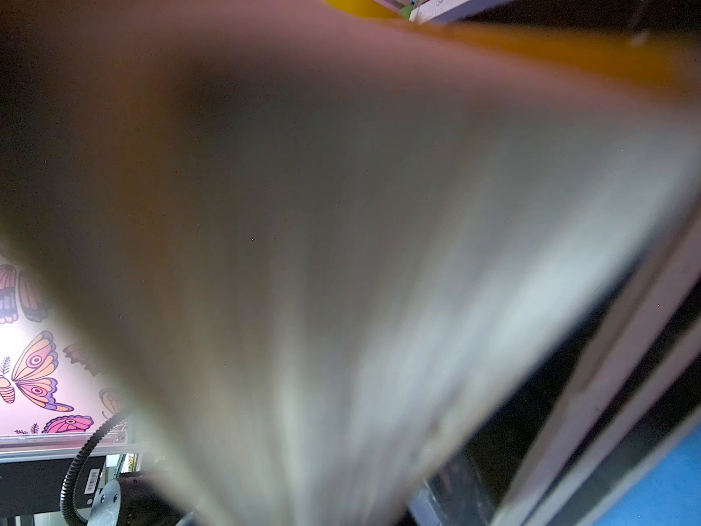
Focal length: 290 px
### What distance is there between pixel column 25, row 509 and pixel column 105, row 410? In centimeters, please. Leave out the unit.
30.6

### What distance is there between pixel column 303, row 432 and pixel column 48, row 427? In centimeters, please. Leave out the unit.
91.3

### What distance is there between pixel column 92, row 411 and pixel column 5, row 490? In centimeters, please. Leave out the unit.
27.9

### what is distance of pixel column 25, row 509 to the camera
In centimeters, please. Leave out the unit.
67.2

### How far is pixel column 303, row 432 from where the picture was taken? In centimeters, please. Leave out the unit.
12.1

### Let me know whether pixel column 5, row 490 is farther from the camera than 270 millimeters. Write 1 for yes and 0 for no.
1

